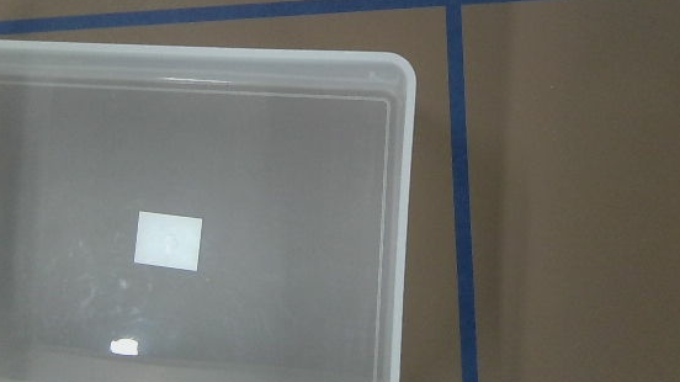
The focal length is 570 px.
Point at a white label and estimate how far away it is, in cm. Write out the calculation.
Location: (166, 239)
Edges: (137, 237), (199, 245)
Span in the image = √((199 − 137)² + (245 − 237)²) = 63 px
Physical span ≈ 4.4 cm
Distance from the camera = focal length × physical span ÷ span in the image = 570 × 4.4 ÷ 63 = 39.8 cm
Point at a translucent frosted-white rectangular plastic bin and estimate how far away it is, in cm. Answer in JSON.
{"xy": [178, 218], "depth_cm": 39.1}
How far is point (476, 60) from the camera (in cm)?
37.1
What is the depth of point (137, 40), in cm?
40.0
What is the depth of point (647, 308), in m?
0.353
